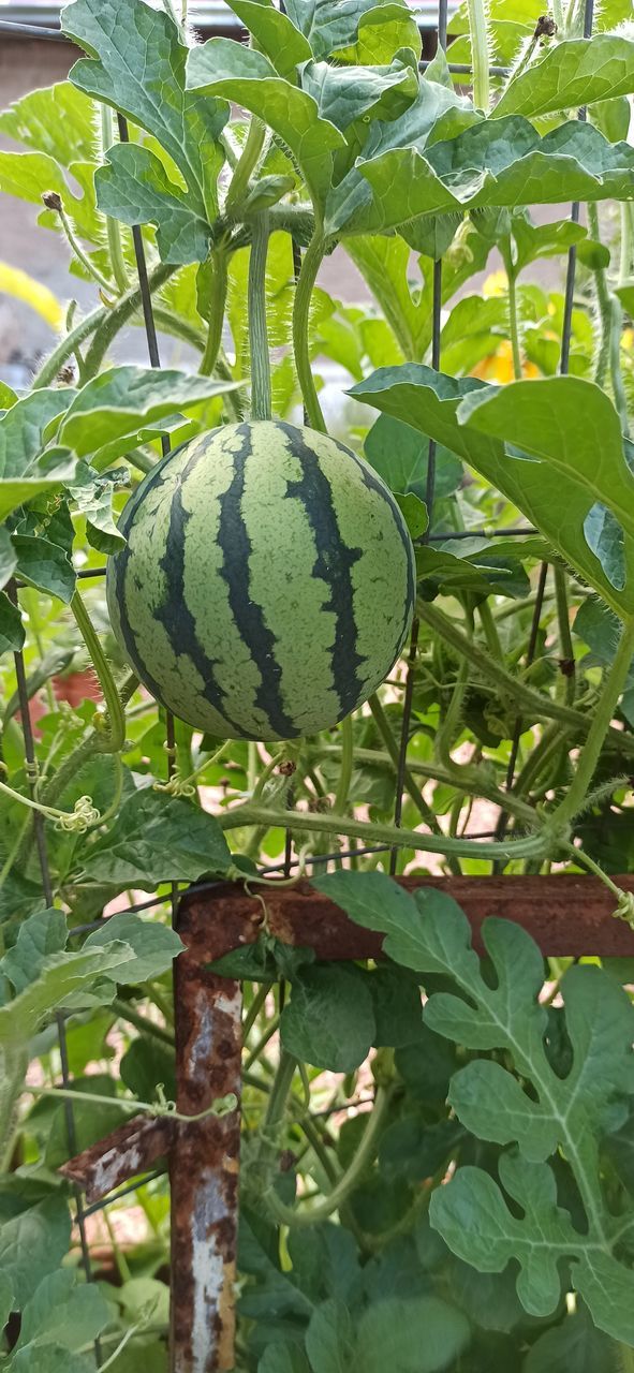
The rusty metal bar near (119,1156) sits 22 inches from the camera.
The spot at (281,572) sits 18 inches from the camera.
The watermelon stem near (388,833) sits 23 inches from the camera.
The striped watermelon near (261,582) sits 18 inches from the camera.
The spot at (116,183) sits 18 inches from the camera.
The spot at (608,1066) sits 22 inches from the camera.
